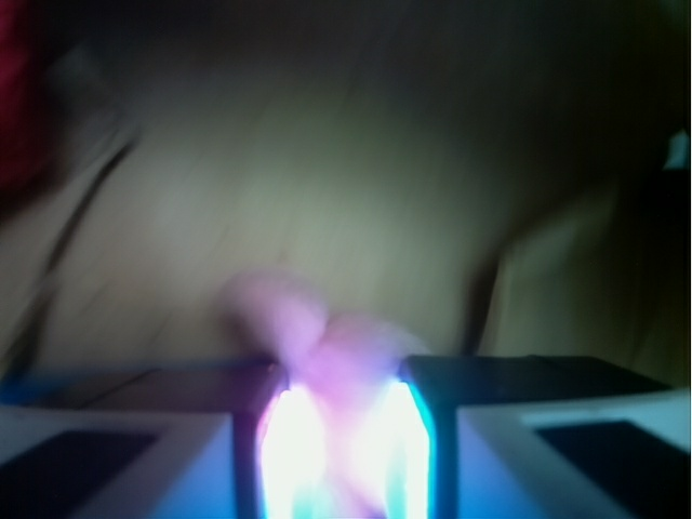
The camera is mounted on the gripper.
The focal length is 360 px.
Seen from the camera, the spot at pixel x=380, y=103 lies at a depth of 10.6 cm.
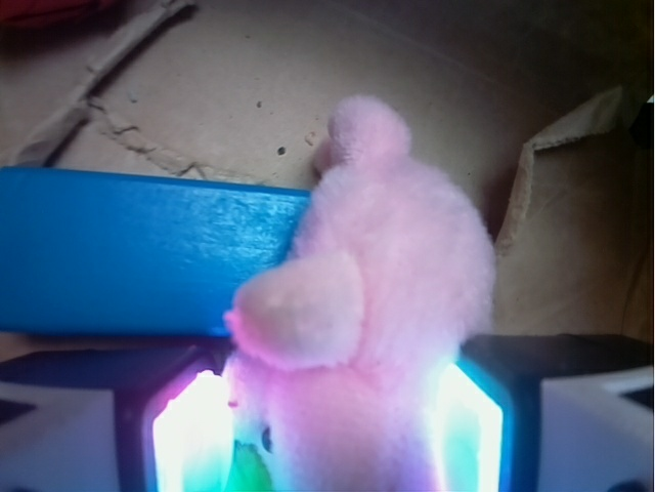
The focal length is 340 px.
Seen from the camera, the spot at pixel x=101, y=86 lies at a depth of 9.5 cm.
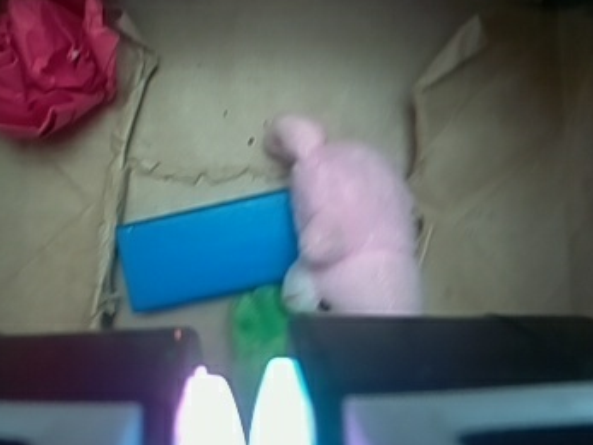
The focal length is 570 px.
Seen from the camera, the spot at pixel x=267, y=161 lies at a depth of 21.5 cm.
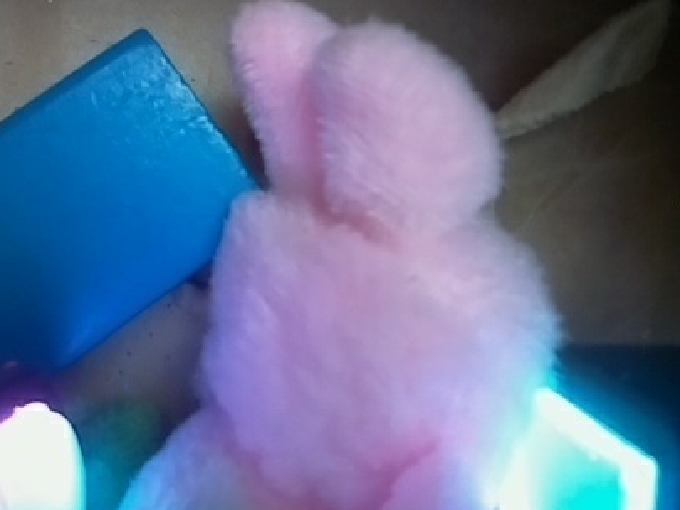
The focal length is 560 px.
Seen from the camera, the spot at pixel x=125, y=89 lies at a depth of 7.2 cm.
